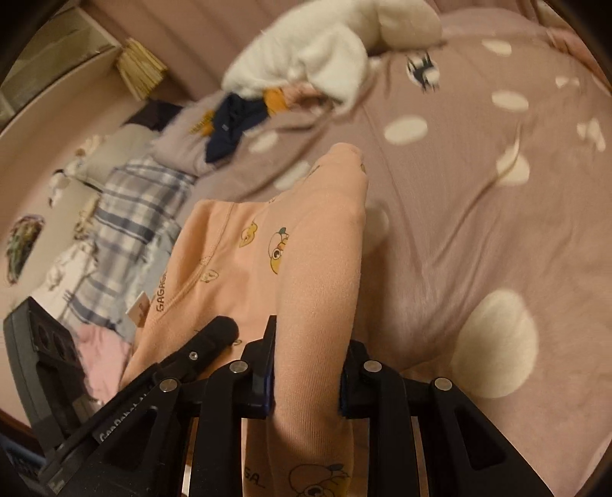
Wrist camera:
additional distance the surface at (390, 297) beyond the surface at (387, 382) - 10.1 cm
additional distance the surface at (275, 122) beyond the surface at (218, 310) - 26.6 cm
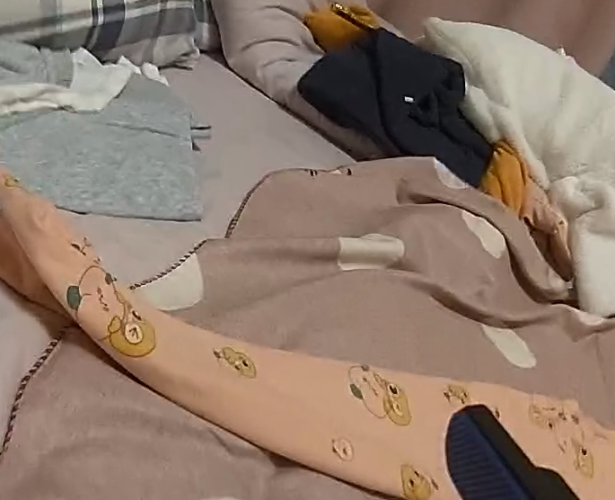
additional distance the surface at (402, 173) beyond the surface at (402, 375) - 25.2 cm
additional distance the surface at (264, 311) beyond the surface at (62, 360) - 10.7 cm
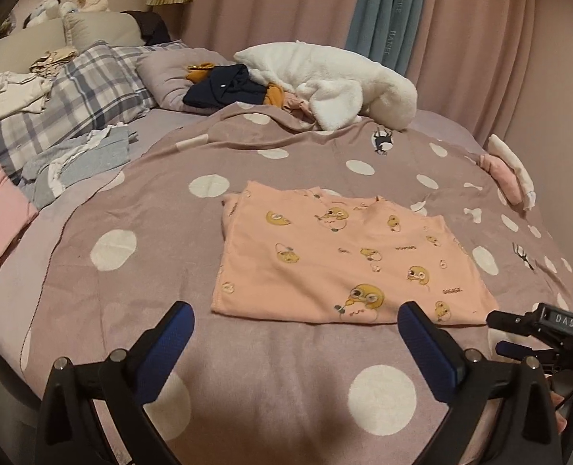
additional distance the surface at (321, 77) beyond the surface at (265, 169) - 14.0 cm
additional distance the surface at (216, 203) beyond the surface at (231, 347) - 14.9 cm
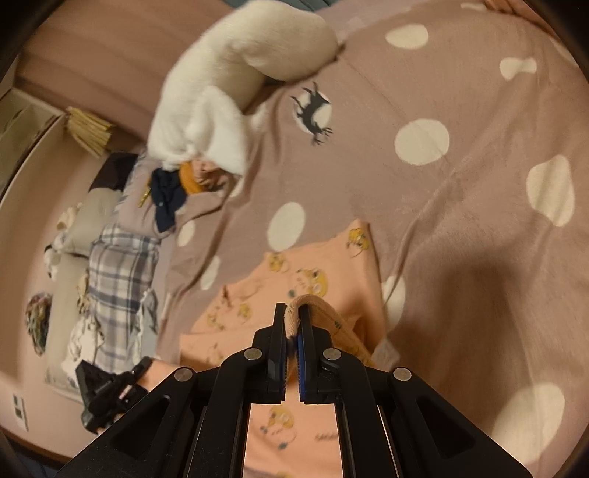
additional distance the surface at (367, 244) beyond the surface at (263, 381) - 11.3 cm
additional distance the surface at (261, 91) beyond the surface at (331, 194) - 9.9 cm
